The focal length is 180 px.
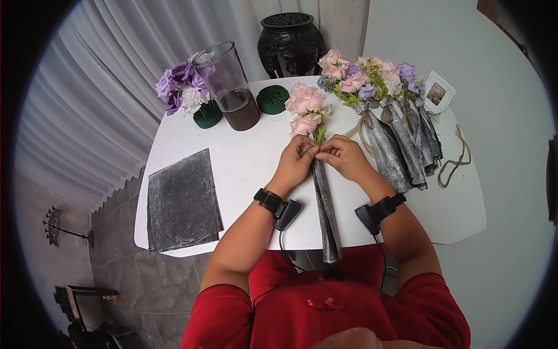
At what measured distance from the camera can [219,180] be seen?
44.9 centimetres

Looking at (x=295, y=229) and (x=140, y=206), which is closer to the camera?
(x=295, y=229)

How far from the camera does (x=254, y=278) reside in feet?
1.707

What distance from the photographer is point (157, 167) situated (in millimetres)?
494

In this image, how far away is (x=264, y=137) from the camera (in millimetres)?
479

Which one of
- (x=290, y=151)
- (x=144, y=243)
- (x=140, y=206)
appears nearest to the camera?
(x=290, y=151)

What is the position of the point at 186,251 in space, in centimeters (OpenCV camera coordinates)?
(-26.6, 18.8, 39.1)

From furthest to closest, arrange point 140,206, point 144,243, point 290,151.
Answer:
point 140,206, point 144,243, point 290,151

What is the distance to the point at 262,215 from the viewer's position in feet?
1.123

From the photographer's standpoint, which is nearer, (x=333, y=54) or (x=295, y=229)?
(x=295, y=229)

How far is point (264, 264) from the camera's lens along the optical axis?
535 mm

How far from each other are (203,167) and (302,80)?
0.430 m

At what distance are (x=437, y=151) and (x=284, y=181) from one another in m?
0.441

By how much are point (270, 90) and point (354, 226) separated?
1.464 feet

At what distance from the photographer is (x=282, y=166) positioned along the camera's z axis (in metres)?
0.368

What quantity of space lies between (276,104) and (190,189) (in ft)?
1.113

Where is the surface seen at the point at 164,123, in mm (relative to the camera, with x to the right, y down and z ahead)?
(-493, -228, 566)

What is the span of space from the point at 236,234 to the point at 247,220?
1.40 inches

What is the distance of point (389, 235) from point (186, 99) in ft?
1.859

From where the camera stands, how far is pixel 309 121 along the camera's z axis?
1.297 feet

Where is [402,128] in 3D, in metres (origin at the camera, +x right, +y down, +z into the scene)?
(0.314, -0.143, 0.401)

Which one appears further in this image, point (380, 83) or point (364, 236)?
point (380, 83)

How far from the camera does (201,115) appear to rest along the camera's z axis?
0.489 metres
